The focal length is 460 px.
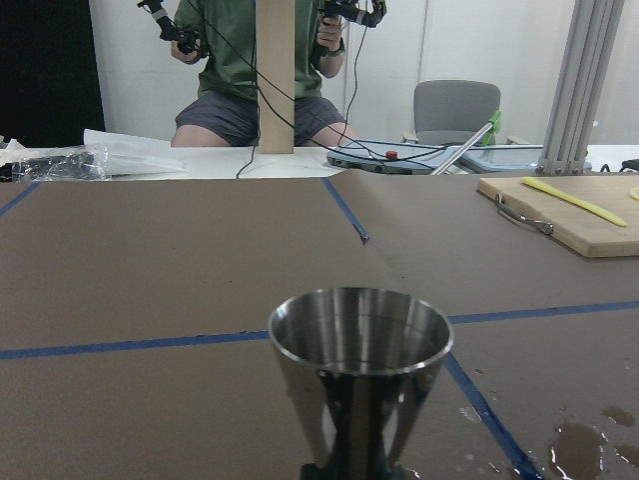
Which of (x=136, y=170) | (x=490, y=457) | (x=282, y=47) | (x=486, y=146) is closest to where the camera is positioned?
(x=490, y=457)

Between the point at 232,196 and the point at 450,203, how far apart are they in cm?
29.1

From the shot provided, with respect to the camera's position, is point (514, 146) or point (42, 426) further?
point (514, 146)

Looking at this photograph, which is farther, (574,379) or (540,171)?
(540,171)

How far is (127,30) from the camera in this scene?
7.177 feet

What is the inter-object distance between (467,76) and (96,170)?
231.6cm

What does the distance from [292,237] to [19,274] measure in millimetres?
253

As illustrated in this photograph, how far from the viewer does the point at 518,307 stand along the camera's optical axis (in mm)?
380

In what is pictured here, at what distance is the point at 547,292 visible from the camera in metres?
0.404

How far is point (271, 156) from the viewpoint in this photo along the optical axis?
4.146ft

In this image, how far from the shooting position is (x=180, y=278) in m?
0.407

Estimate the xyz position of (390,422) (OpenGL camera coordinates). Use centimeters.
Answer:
(2.3, -5.7, -14.8)

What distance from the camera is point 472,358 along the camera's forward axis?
316mm

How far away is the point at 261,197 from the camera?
616mm

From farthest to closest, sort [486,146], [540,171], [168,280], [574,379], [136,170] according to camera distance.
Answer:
[486,146], [136,170], [540,171], [168,280], [574,379]

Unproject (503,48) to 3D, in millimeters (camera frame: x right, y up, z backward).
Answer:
(1047, 1105, -2642)

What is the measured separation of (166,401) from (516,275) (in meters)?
0.323

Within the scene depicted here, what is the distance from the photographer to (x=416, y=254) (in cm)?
46.7

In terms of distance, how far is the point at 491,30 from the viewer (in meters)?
2.590

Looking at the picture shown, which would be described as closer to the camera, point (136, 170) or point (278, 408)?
point (278, 408)

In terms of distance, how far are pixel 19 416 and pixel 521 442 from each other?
27.6cm

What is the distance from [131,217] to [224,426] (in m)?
0.349

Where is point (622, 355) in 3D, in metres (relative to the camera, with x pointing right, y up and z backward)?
(0.213, -0.079, -0.325)
